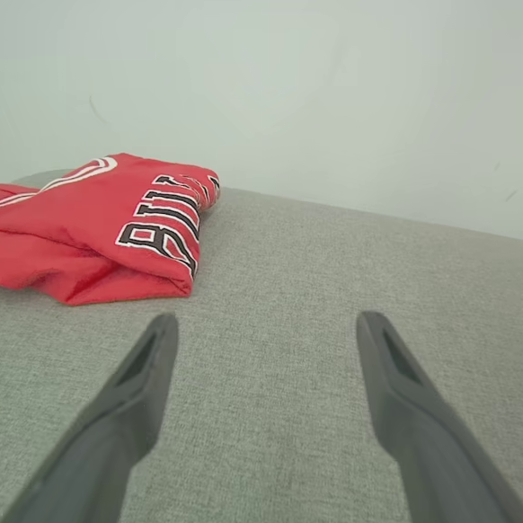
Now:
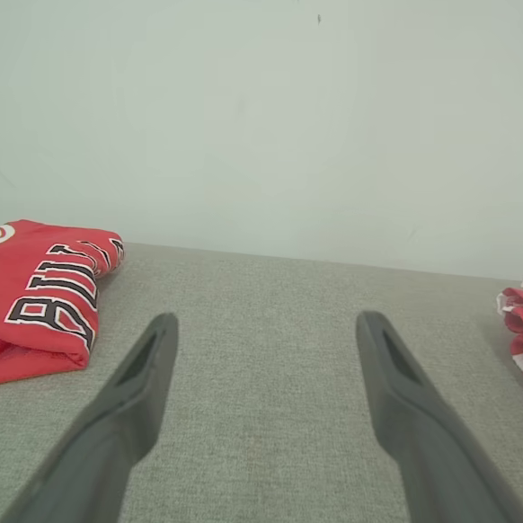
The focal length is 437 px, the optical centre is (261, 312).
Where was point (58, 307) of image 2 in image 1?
[166, 234]
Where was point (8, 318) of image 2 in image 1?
[119, 241]
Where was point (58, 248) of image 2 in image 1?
[163, 179]
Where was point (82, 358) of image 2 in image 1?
[187, 285]
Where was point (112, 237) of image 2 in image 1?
[210, 175]
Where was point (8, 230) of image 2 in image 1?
[110, 161]
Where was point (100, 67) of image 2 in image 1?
[201, 3]
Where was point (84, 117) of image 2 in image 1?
[180, 55]
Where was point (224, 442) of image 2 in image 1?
[326, 380]
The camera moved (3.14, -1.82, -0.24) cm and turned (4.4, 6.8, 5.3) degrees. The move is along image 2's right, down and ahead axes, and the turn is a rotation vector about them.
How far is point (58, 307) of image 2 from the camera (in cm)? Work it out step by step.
Match in image 1: (166, 234)
Lens distortion: small
Corrected for the turn = (166, 234) rotated by (-4.4, -6.8, -5.3) degrees = (106, 278)
Shift in x = 106 - 58 = 48 px
Pixels from centre = 106 - 261 = -155 px
Depth = (focal length * move right - pixels from centre * move ahead) / shift = (437 * 3.14 - (-155) * (-0.24)) / 48 = (1372.18 - 37.2) / 48 = 1334.98 / 48 = 27.8 cm
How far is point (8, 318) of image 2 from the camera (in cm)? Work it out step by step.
Match in image 1: (119, 241)
Lens distortion: small
Corrected for the turn = (119, 241) rotated by (-4.4, -6.8, -5.3) degrees = (56, 289)
Shift in x = 56 - 8 = 48 px
Pixels from centre = 56 - 261 = -205 px
Depth = (focal length * move right - pixels from centre * move ahead) / shift = (437 * 3.14 - (-205) * (-0.24)) / 48 = (1372.18 - 49.2) / 48 = 1322.98 / 48 = 27.6 cm
